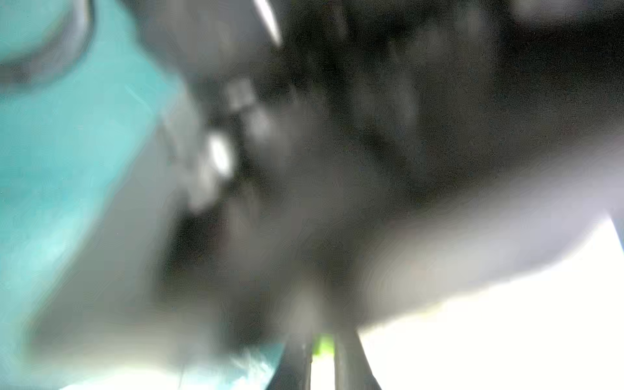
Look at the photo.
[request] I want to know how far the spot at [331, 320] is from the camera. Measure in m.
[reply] 0.091
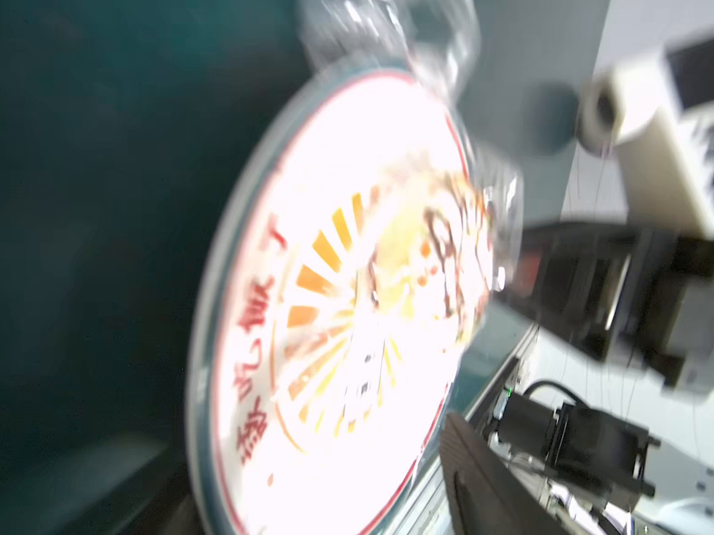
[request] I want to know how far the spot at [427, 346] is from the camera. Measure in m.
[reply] 0.135
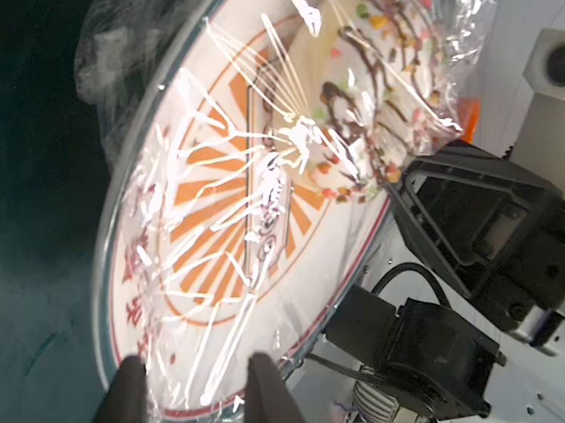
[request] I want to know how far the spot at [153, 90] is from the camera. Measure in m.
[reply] 0.091
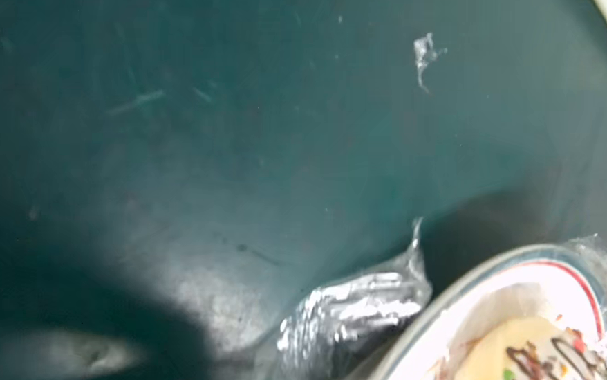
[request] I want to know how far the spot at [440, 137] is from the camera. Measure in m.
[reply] 0.128
